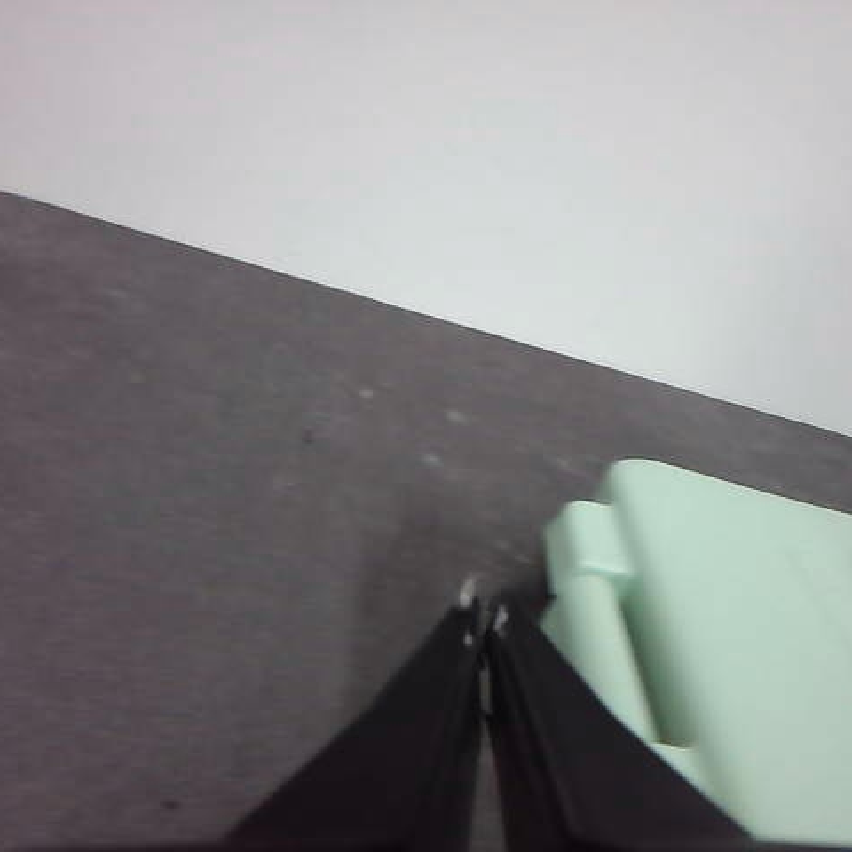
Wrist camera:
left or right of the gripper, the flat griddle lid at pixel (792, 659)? right
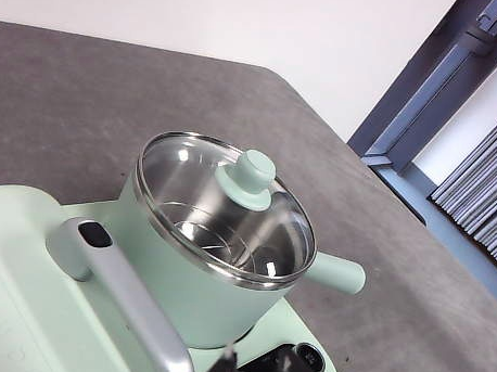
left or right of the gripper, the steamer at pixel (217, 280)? left
